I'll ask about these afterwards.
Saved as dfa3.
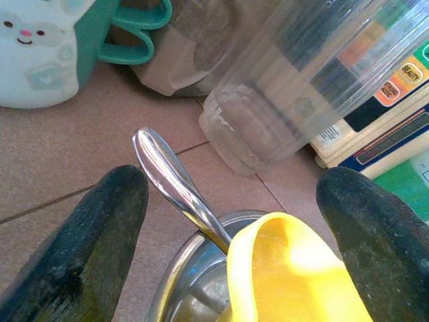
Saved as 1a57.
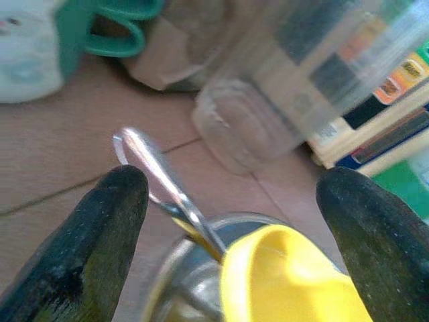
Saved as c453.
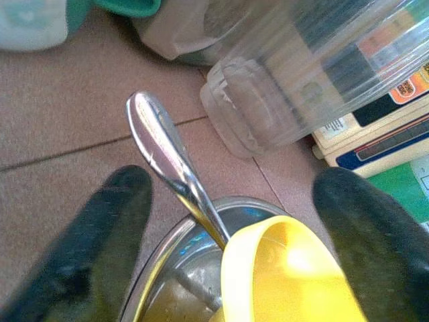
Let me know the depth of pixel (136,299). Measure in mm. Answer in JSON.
{"result_mm": 100}

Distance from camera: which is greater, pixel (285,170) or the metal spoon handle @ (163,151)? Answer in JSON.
{"result": "pixel (285,170)"}

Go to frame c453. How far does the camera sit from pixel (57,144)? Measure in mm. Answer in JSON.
{"result_mm": 123}

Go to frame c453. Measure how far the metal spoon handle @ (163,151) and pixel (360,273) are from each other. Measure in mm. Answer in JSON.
{"result_mm": 75}

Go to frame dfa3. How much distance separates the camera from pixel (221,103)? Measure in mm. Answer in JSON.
{"result_mm": 212}

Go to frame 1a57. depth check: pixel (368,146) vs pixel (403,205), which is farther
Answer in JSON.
{"result": "pixel (368,146)"}

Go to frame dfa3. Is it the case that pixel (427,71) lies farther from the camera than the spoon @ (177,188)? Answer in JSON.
{"result": true}

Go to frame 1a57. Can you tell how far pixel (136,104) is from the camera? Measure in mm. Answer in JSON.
{"result_mm": 198}

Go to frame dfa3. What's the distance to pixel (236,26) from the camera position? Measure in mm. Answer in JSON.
{"result_mm": 177}

